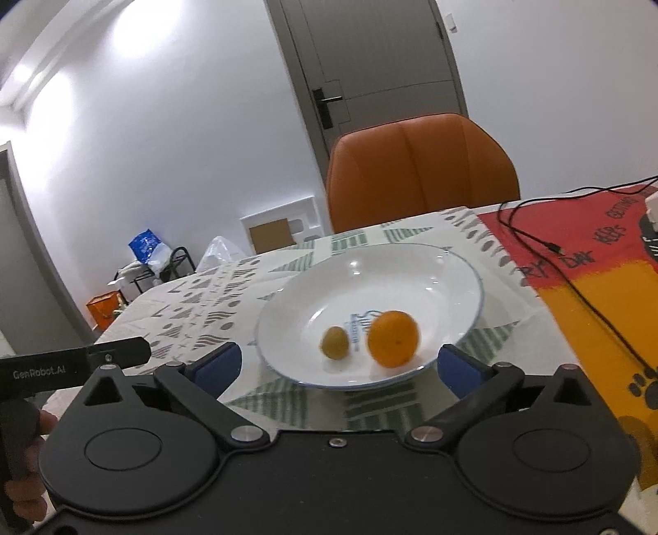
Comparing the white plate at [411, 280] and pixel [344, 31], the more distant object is pixel [344, 31].
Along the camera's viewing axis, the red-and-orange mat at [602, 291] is 0.224 metres out.
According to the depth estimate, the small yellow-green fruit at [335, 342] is 0.249 metres from the camera.
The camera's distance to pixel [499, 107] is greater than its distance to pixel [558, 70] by 0.481 metres.
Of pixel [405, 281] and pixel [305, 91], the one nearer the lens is pixel [405, 281].
